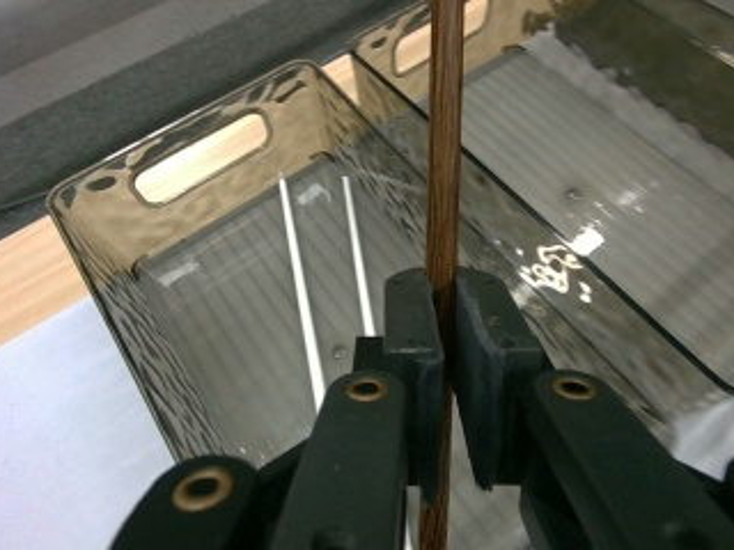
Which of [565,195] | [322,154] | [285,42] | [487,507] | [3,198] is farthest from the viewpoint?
[285,42]

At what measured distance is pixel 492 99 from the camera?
0.354m

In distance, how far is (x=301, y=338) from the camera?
28.5 cm

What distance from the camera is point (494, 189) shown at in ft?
0.771

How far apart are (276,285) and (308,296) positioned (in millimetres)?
21

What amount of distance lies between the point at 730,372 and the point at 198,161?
0.317m

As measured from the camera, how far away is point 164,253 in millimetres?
320

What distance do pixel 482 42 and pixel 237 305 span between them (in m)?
0.253

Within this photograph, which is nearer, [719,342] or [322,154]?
[719,342]

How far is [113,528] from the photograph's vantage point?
0.817ft

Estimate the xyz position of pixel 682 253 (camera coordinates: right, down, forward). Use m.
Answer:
(0.189, -0.013, 0.285)

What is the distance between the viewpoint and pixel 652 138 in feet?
1.062

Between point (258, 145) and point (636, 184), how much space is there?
241 millimetres

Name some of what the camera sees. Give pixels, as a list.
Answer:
- chopstick [441,147]

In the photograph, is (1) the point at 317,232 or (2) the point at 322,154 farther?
(2) the point at 322,154

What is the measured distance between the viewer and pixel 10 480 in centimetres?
26.6

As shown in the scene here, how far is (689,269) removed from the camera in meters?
0.280

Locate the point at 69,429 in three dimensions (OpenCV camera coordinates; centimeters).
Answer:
(-15.8, 8.3, 27.5)
